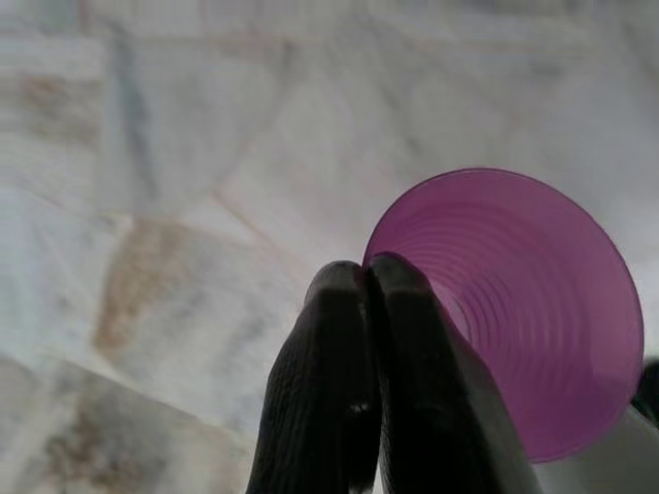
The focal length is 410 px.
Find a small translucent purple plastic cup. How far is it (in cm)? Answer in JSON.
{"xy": [525, 309], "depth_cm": 14.9}
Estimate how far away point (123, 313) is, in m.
0.794
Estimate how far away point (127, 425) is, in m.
0.799
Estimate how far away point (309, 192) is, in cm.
69.0
